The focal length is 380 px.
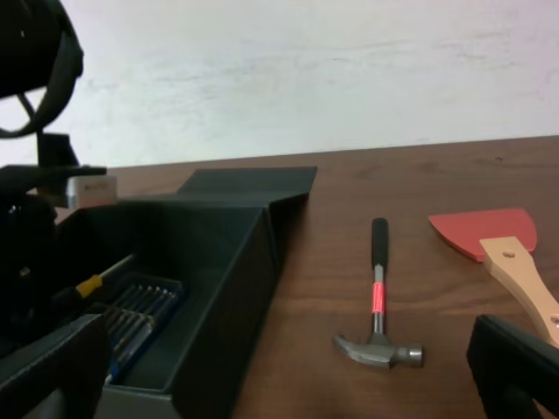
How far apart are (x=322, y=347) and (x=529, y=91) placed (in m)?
0.476

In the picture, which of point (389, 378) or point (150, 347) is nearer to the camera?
point (389, 378)

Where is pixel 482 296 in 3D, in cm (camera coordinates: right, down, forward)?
(17.0, 7.2, 31.1)

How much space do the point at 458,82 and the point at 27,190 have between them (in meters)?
0.529

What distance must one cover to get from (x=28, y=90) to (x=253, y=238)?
0.570 feet

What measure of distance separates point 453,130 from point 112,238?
49.2 centimetres

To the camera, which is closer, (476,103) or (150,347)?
(150,347)

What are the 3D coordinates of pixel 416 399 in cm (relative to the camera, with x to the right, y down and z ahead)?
(9.0, 12.5, 24.5)

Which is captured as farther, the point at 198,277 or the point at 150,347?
the point at 198,277

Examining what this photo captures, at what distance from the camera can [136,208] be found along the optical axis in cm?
36.3

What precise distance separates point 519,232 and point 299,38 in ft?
1.217

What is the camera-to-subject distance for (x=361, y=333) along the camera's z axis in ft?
0.974

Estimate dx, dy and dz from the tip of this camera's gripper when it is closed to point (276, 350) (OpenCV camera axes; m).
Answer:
(-0.004, 0.076, 0.200)

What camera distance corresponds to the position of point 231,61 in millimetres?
557

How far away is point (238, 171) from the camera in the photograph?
0.589 metres

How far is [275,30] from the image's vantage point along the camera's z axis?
20.64 inches

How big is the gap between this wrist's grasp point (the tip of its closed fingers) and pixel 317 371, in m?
0.200

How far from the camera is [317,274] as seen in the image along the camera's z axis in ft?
1.199

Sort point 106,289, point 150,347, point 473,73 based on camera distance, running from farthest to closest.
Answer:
point 473,73 > point 106,289 > point 150,347

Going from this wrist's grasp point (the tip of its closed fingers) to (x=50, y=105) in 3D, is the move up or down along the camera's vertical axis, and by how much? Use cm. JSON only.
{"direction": "up", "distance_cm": 9.6}

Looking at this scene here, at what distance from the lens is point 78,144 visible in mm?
679

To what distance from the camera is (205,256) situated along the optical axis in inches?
14.93

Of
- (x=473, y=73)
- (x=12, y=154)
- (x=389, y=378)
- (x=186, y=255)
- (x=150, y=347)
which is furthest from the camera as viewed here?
(x=12, y=154)

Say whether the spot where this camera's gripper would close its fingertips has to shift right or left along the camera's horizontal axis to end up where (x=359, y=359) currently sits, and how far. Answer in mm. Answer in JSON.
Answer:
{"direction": "right", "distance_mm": 56}

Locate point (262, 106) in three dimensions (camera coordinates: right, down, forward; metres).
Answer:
(-0.026, -0.160, 0.587)

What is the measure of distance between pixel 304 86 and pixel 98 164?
0.405 meters

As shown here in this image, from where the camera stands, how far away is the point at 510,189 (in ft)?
1.455
